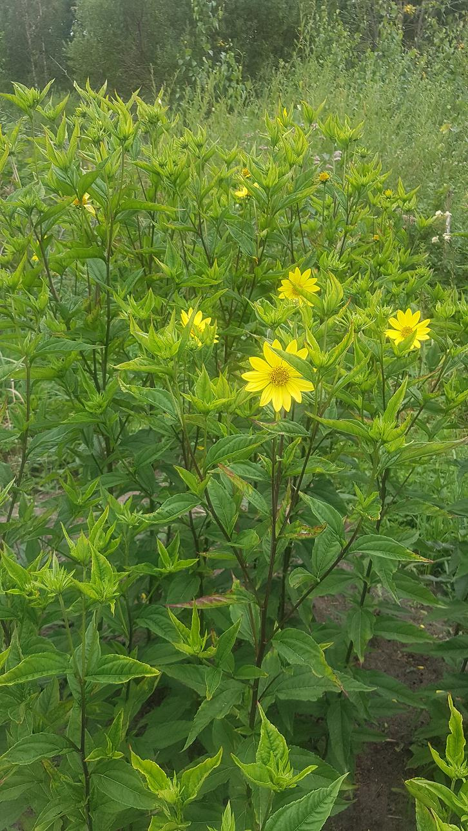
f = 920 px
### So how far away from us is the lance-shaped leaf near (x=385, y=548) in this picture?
Its depth is about 91.8 centimeters.

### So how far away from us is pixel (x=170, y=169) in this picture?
Its depth is about 127.0 centimeters.

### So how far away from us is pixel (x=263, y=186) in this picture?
Its depth is about 125.4 centimeters.

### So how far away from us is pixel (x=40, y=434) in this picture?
Its depth is about 120.4 centimeters.

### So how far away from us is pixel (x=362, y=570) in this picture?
Its depth is about 115.7 centimeters.

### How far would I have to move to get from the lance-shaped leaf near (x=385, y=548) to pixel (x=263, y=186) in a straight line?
approx 57.0 centimeters

